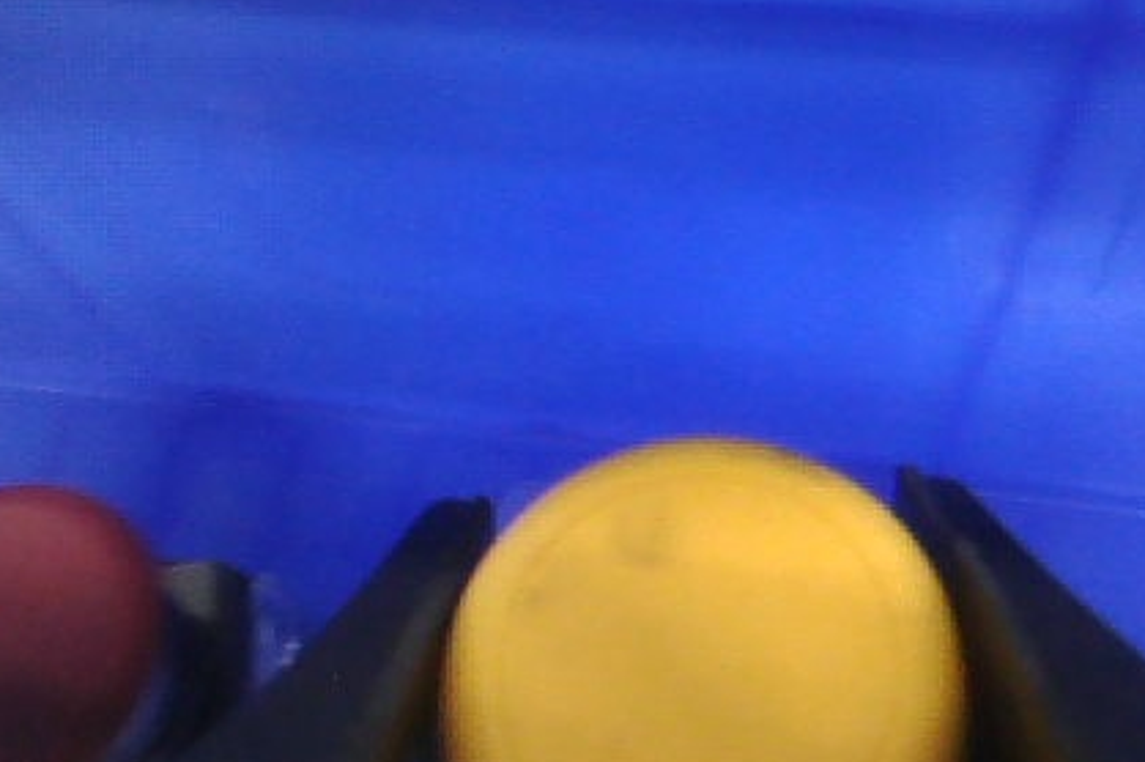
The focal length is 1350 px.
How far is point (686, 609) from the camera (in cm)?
9.3
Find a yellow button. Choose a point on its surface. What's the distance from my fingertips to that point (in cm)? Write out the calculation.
Where the fingertips would meet: pixel (702, 593), depth ≈ 11.7 cm
Yellow button: pixel (708, 675), depth ≈ 9.1 cm
Ahead = object depth - fingertip depth = 9.1 - 11.7 = -2.6 cm
Right of the fingertips ≈ 0.0 cm
Down from the fingertips ≈ -0.2 cm
Straight-line distance = √(ahead² + right² + down²) = √((-2.6)² + 0.0² + (-0.2)²) = 2.6 cm
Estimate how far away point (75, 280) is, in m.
0.216
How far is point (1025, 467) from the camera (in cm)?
22.4
